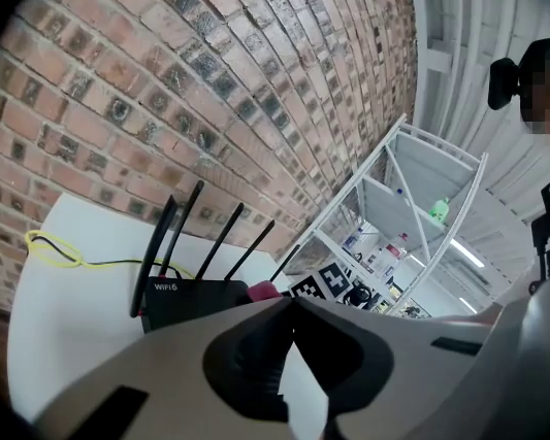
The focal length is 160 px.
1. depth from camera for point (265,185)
55 cm
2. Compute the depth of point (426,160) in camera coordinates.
73 cm
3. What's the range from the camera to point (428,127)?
140 cm
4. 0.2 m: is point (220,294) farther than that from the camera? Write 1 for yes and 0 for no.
1
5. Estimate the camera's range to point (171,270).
32 cm
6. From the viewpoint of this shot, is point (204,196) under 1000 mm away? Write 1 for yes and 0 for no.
1
